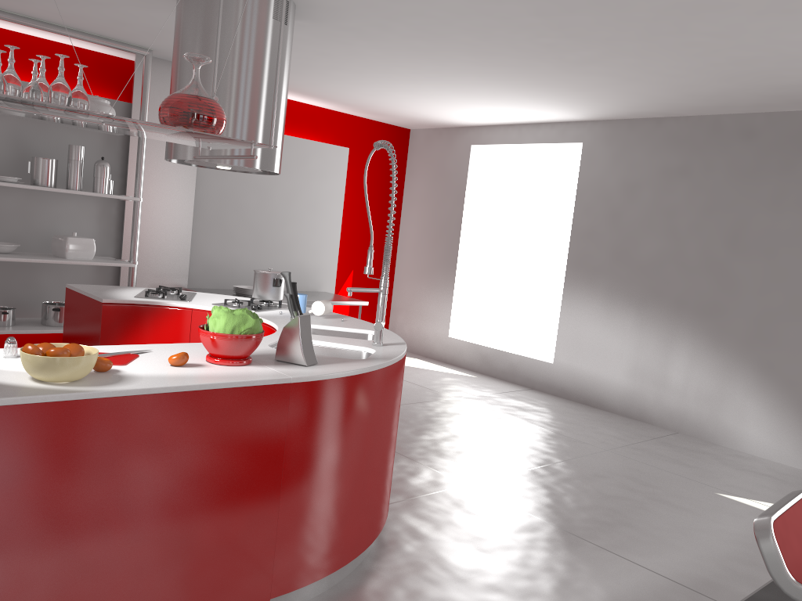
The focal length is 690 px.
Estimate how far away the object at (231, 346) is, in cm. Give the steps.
Edge pixels: (199, 331), (263, 337)
Actual span ≈ 22.8 cm
Apparent span = √((263 − 199)² + (337 − 331)²) = 64 px
Depth = focal length × actual span ÷ apparent span = 690 × 22.8 ÷ 64 = 245.8 cm
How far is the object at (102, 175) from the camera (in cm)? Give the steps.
Edge pixels: (102, 156), (101, 193)
Actual span ≈ 27.7 cm
Apparent span = √((102 − 101)² + (193 − 156)²) = 37 px
Depth = focal length × actual span ÷ apparent span = 690 × 27.7 ÷ 37 = 516.6 cm
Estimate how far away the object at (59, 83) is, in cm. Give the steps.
Edge pixels: (66, 54), (57, 105)
Actual span ≈ 13.9 cm
Apparent span = √((66 − 57)² + (105 − 54)²) = 52 px
Depth = focal length × actual span ÷ apparent span = 690 × 13.9 ÷ 52 = 184.4 cm
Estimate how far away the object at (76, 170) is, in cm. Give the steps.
Edge pixels: (76, 145), (74, 190)
Actual span ≈ 33.3 cm
Apparent span = √((76 − 74)² + (190 − 145)²) = 45 px
Depth = focal length × actual span ÷ apparent span = 690 × 33.3 ÷ 45 = 510.6 cm
